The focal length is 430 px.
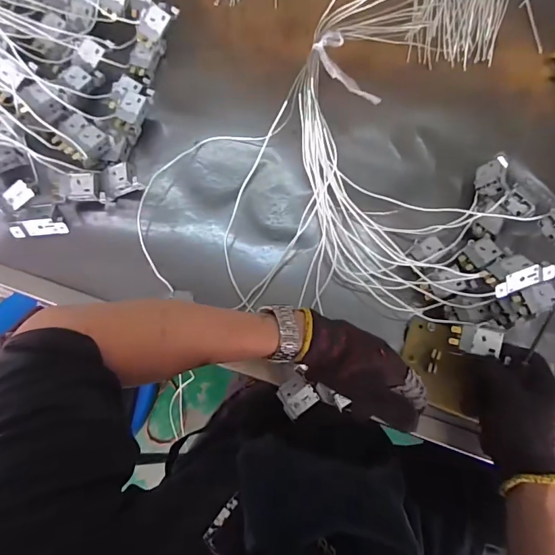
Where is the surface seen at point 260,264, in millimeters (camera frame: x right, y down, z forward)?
(-22, -17, 564)

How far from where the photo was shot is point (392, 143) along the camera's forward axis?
2.092 feet

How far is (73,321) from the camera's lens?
1.110ft

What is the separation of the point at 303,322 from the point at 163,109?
1.489 feet

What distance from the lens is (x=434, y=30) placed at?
65.9cm

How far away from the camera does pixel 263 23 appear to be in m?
0.698

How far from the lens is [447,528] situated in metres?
0.541

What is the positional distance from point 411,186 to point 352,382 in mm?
324

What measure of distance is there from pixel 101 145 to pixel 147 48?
0.180 m

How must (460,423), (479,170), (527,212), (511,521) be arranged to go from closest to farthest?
(511,521)
(460,423)
(527,212)
(479,170)

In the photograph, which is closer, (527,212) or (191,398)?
(527,212)

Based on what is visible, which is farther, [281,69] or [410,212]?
[281,69]

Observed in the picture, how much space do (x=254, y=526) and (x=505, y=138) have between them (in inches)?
24.25

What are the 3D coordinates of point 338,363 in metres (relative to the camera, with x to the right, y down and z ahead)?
(0.057, 0.081, 0.403)

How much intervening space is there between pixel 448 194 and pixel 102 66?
1.737 feet

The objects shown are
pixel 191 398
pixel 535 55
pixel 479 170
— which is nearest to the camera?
pixel 479 170

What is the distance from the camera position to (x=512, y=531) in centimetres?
40.8

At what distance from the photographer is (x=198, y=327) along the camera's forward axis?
377mm

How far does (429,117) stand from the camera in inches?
25.60

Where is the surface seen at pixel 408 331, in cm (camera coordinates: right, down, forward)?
(16.4, 6.8, 53.4)

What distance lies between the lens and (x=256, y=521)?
1.002 feet

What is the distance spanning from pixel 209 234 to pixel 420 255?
27.7cm

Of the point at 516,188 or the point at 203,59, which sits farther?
the point at 203,59
